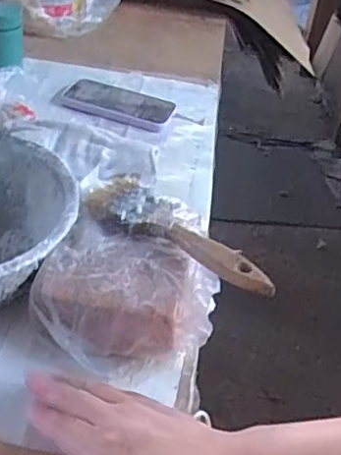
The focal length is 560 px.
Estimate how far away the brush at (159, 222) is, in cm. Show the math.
Opposite edges: (104, 182), (269, 297)
Physical size across the view ≈ 15.9 cm
Size in pixels = √((269 − 104)² + (297 − 182)²) = 201 px
Depth = focal length × physical size ÷ size in pixels = 560 × 15.9 ÷ 201 = 44.3 cm
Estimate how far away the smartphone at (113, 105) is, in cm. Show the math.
Opposite edges: (61, 89), (169, 119)
Physical size across the view ≈ 15.6 cm
Size in pixels = √((169 − 61)² + (119 − 89)²) = 112 px
Depth = focal length × physical size ÷ size in pixels = 560 × 15.6 ÷ 112 = 78.0 cm
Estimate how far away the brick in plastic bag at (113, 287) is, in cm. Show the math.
Opposite edges: (62, 241), (200, 347)
Physical size across the view ≈ 13.6 cm
Size in pixels = √((200 − 62)² + (347 − 241)²) = 174 px
Depth = focal length × physical size ÷ size in pixels = 560 × 13.6 ÷ 174 = 43.8 cm
